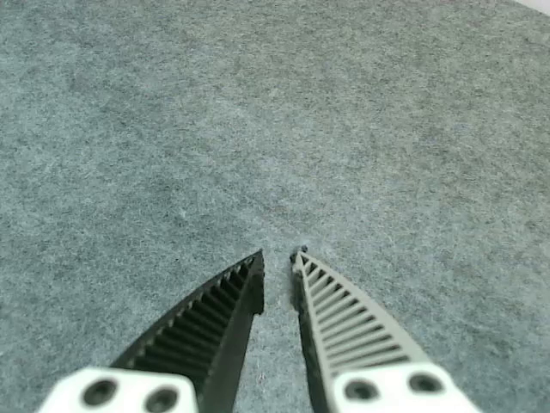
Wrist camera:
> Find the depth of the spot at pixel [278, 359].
Roughly 19.7 centimetres
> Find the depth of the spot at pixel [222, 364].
Roughly 9.1 centimetres
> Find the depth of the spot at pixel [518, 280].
Roughly 22.5 centimetres
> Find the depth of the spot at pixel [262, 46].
Roughly 29.5 centimetres
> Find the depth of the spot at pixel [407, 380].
Roughly 7.5 centimetres
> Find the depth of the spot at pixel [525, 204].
Roughly 24.9 centimetres
